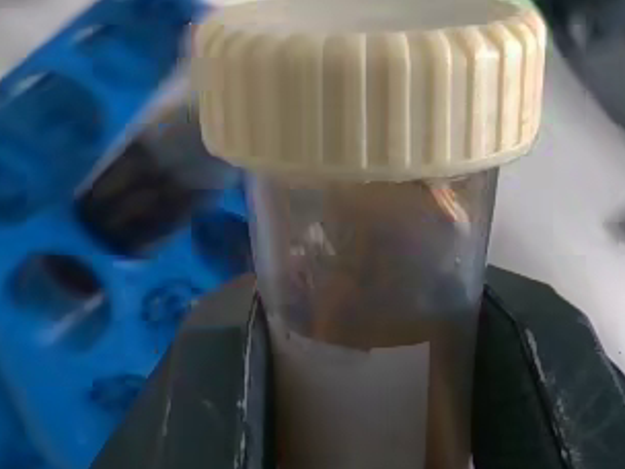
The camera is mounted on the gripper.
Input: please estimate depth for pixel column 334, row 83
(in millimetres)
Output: About 68 millimetres from the camera.
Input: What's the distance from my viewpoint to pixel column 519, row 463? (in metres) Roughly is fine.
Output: I'd estimate 0.07 metres.
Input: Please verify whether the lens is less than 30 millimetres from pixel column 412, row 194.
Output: No.
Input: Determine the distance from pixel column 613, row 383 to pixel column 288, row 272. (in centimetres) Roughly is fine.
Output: About 3 centimetres.
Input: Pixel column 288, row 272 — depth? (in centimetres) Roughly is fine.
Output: Pixel column 288, row 272 sits about 8 centimetres away.
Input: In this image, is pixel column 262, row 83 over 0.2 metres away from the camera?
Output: No.
